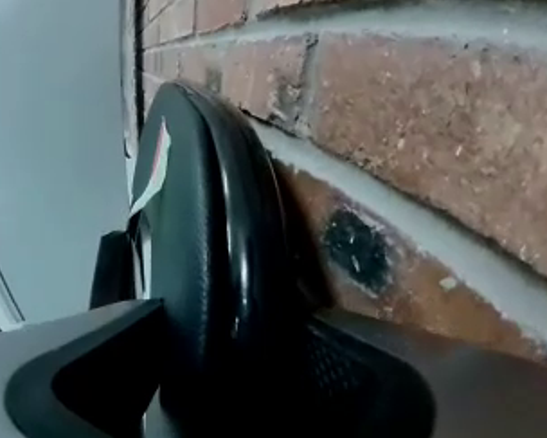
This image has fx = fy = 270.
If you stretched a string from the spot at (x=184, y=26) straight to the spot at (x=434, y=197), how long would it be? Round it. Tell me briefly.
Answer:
approx 30 cm
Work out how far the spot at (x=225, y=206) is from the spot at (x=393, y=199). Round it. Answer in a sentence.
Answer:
They're about 6 cm apart.
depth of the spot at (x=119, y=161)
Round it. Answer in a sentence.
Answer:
The camera is 68 cm from the spot at (x=119, y=161).
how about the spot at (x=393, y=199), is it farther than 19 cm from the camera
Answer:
No.
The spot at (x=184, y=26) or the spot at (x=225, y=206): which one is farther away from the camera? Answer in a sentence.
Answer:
The spot at (x=184, y=26) is deeper.
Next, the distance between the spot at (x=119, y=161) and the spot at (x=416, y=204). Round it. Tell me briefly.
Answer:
Approximately 78 cm.
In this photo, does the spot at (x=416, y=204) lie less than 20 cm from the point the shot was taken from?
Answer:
Yes.
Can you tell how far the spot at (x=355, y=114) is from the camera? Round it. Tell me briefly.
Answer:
About 9 cm from the camera.
